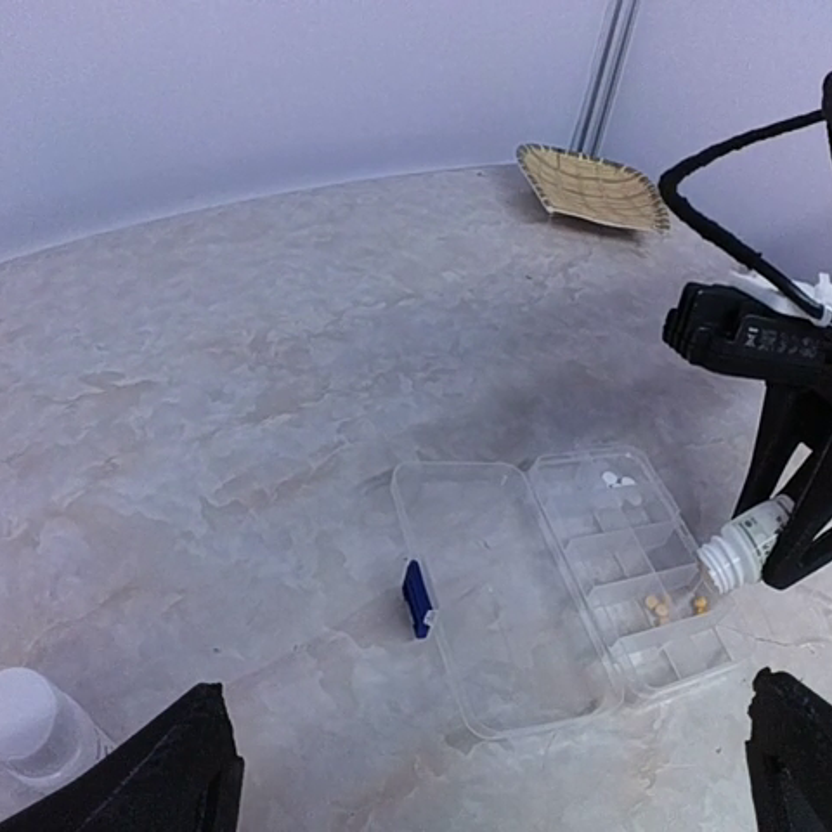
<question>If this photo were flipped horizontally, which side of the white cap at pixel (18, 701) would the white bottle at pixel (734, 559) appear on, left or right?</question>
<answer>left</answer>
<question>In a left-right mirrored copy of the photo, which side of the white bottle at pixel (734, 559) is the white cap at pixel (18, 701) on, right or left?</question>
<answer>right</answer>
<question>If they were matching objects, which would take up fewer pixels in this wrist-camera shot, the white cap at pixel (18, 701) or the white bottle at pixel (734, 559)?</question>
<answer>the white bottle</answer>
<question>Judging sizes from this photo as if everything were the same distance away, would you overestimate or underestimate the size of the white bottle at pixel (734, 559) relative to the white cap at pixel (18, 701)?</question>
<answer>underestimate</answer>
